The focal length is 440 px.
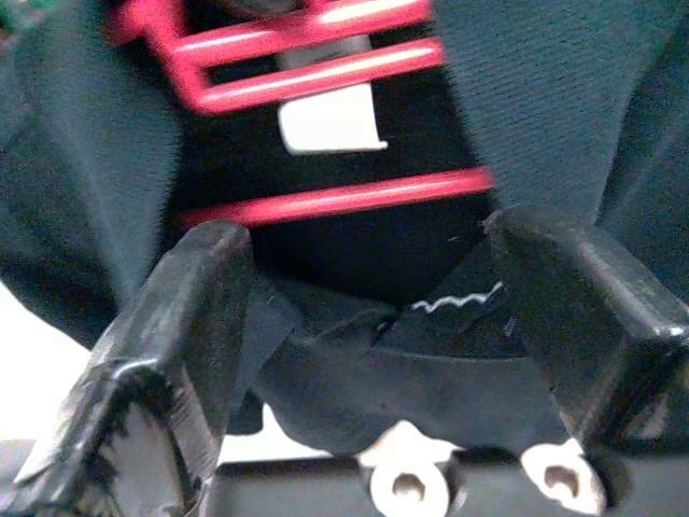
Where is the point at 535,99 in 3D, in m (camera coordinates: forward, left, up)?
(0.091, -0.040, 0.032)

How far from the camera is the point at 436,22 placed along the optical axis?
0.263 ft

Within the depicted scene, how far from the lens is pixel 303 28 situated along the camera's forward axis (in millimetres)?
100

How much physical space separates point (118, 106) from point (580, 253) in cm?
10.7

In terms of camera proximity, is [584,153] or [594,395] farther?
[584,153]

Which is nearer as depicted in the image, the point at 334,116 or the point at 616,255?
the point at 616,255

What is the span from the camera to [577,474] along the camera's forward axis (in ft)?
0.184

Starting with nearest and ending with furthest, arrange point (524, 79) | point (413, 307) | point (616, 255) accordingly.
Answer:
point (616, 255)
point (524, 79)
point (413, 307)

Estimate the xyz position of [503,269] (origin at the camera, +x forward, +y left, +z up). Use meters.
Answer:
(0.094, -0.034, -0.004)

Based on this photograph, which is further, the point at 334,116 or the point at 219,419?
the point at 334,116

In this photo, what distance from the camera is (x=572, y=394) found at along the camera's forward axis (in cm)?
7.3

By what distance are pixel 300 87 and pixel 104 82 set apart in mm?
48

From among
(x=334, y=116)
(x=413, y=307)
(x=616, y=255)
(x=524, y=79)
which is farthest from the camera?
(x=413, y=307)

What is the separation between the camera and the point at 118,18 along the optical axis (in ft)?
0.325

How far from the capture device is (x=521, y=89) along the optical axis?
3.57 inches

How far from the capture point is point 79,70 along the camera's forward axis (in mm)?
104

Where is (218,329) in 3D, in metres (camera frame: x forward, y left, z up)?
(0.070, 0.021, -0.013)

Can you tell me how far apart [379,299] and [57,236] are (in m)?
0.110

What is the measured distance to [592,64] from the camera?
9.0cm

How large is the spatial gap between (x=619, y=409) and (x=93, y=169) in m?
0.117

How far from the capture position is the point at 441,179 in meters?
0.117

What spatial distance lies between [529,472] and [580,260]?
3.3cm

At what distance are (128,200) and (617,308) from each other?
0.338 feet
